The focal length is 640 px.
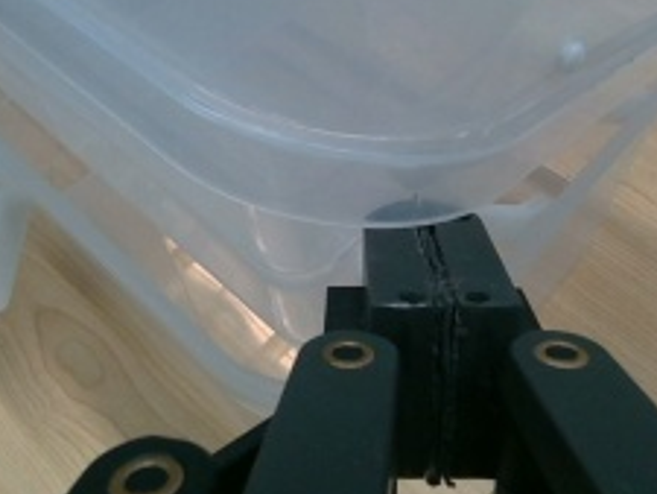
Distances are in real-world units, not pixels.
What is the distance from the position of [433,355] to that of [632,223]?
222 mm

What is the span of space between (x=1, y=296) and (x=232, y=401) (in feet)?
0.286

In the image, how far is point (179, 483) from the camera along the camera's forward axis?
59 millimetres

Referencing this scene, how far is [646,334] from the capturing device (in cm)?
24.1

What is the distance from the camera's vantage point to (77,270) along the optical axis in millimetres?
276

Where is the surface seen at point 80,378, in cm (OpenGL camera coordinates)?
(-9.3, -4.9, -24.8)

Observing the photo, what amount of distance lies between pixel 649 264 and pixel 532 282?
0.057m

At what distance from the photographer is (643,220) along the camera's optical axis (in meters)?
0.271

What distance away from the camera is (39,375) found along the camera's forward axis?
0.250m

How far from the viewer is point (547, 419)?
0.062 metres

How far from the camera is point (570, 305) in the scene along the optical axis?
0.250 meters

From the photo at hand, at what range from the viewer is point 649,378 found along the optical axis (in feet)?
0.757

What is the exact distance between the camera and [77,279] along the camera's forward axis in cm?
27.3

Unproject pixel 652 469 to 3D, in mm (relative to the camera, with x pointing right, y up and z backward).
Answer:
(28, -19, -54)

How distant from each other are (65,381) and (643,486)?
0.767ft

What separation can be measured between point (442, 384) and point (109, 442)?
182 millimetres

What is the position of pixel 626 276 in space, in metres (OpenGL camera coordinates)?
(0.123, -0.012, -0.256)
